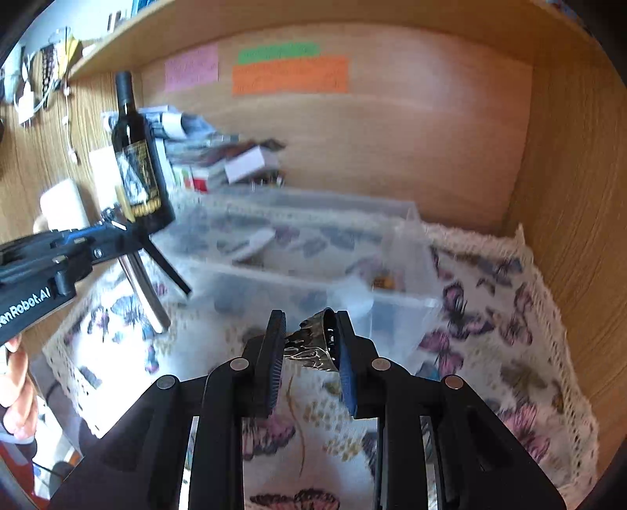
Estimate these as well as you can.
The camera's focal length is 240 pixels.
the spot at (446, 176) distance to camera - 334 mm
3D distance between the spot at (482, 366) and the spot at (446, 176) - 298 mm
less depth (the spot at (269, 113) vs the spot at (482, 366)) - the spot at (482, 366)
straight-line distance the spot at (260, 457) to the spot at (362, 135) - 414 mm
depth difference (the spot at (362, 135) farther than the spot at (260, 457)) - 220 mm
